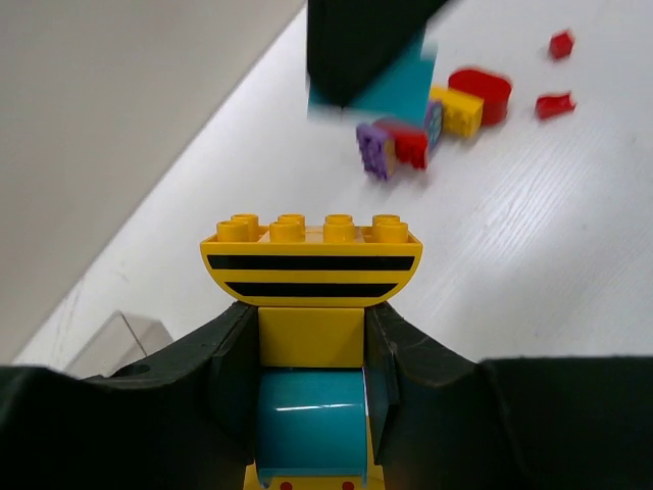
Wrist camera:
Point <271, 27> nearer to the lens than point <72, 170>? no
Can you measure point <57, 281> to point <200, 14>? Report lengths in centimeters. 39.1 centimetres
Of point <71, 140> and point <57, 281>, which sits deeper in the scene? point <57, 281>
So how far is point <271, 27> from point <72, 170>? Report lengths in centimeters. 31.7 centimetres
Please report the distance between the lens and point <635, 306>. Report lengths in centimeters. 32.1 centimetres
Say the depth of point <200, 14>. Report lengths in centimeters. 46.7 centimetres
